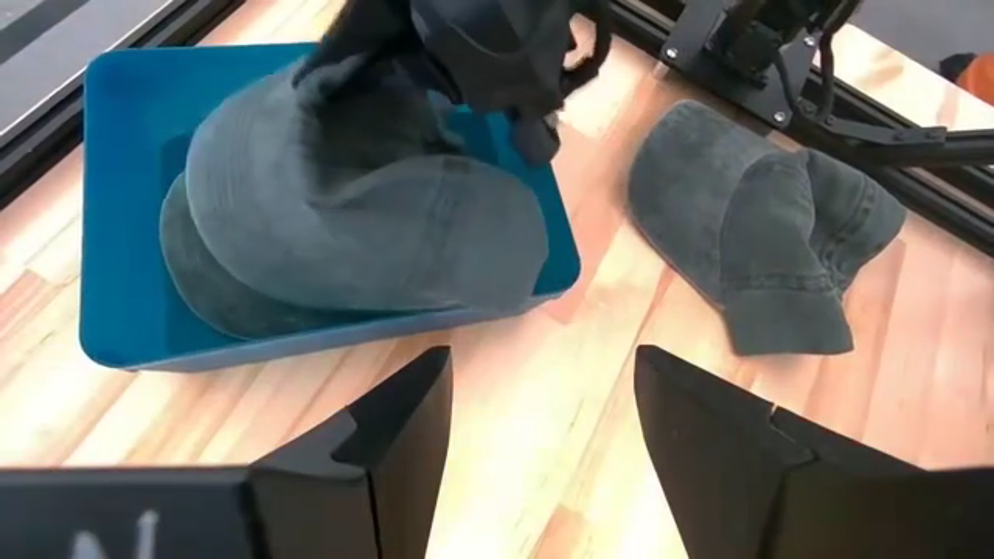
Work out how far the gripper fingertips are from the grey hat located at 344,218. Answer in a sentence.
It measures 16.2 centimeters.
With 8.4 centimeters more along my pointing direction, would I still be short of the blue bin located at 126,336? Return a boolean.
True
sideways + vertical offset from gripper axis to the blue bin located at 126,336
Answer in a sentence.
Move 21.0 centimeters left and 6.1 centimeters down.
